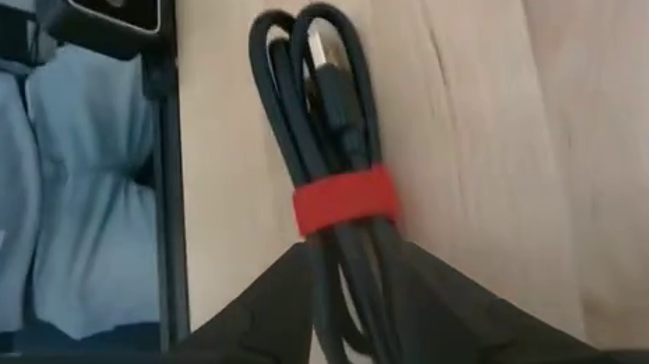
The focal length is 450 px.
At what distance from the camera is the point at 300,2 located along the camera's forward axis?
17.1 cm

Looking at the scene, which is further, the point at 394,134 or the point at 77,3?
the point at 77,3

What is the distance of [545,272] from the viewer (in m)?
0.115

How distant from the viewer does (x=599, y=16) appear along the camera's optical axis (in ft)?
0.373

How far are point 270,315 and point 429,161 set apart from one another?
8.3cm

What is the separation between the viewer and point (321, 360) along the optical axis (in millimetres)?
147

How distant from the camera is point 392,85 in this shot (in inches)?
5.70

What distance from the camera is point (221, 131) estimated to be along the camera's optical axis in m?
0.189

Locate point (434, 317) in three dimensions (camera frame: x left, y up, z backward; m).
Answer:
(-0.019, -0.023, -0.078)

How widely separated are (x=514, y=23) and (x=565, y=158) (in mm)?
40

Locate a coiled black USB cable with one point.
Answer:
(337, 194)

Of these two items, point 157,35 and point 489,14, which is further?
point 157,35

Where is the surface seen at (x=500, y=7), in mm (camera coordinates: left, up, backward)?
(-50, 49, -128)

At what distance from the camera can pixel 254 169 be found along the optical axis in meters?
0.175

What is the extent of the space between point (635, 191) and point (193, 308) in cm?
16.0

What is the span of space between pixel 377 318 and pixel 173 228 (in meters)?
0.118

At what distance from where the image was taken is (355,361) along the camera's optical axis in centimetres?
13.5
